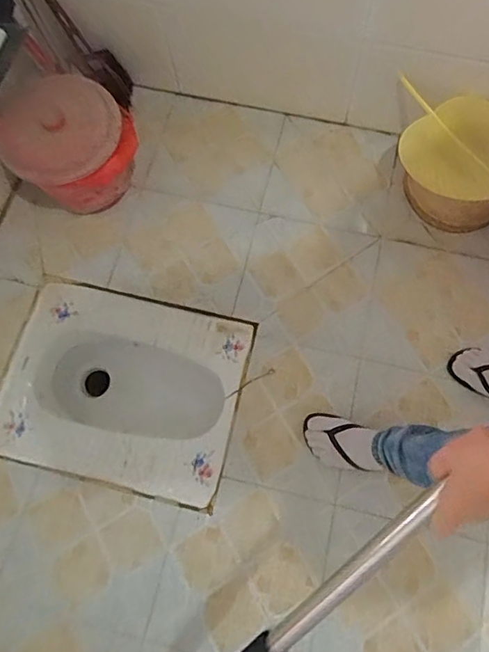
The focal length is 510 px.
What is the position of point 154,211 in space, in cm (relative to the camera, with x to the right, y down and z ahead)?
(-21.4, -27.7, 121.3)

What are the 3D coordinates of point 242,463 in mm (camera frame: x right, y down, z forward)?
(-2, 271, 1055)

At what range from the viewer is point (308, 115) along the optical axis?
4.131ft

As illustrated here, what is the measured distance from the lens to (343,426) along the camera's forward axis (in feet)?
3.356

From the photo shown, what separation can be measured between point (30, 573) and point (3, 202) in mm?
782

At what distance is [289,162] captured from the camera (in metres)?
1.220

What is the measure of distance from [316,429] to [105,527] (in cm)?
45.2

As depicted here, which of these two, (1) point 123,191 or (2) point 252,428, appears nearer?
(2) point 252,428

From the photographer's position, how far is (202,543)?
102.6cm

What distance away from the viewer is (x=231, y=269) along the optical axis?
1.172 m

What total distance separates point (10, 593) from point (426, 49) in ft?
4.352

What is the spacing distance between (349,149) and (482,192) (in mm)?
368

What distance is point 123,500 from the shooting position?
1063 mm

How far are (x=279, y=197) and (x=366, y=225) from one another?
0.217 meters

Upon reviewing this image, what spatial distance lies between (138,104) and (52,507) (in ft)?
3.035

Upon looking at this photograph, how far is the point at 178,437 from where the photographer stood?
1101 mm

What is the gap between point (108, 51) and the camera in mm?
1164

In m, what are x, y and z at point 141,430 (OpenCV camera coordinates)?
(-0.214, 0.215, 1.112)

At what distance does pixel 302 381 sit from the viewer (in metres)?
1.095

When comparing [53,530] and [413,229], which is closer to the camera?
[53,530]
